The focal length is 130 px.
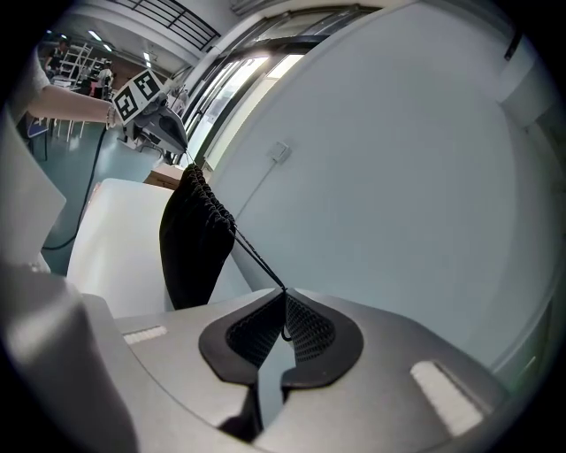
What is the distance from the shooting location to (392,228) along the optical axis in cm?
40.2

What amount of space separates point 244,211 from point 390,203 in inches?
26.60

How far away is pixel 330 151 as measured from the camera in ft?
1.67

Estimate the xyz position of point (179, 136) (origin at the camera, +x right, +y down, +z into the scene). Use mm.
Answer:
(-227, -183, 217)

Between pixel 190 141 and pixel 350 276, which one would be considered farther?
pixel 190 141

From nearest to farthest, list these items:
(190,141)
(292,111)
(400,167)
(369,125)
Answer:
(400,167) → (369,125) → (292,111) → (190,141)

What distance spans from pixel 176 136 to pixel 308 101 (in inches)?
26.05

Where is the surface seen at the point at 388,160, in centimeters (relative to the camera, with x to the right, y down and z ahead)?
(40.1, -22.9, 40.2)

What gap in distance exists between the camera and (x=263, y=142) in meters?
0.67

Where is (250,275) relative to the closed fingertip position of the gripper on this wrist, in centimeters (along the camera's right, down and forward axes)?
(-16.7, 24.0, 56.4)

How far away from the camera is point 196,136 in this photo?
1.71m

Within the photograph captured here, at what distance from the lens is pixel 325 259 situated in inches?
20.24

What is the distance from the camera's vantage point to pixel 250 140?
2.338 feet

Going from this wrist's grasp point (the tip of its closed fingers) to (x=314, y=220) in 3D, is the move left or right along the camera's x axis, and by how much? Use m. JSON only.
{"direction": "right", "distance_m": 0.135}

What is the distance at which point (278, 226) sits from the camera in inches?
24.16

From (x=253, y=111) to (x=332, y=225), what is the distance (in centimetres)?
83.7

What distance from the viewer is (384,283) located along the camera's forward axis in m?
0.41

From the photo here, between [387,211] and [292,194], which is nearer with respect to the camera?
[387,211]

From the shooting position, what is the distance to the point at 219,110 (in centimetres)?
145.2

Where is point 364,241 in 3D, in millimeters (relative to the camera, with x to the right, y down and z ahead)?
(304, 76, 448)

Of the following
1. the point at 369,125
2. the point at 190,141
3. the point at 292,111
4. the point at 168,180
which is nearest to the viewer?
the point at 369,125

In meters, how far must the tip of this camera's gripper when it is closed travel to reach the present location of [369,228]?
0.47

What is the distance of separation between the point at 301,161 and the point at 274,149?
0.505ft

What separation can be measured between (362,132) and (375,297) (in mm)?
669

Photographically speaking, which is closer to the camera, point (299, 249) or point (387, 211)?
point (387, 211)

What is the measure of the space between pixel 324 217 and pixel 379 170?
0.935 feet

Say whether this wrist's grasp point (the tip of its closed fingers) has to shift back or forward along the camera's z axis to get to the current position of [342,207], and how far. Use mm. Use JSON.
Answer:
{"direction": "forward", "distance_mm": 381}
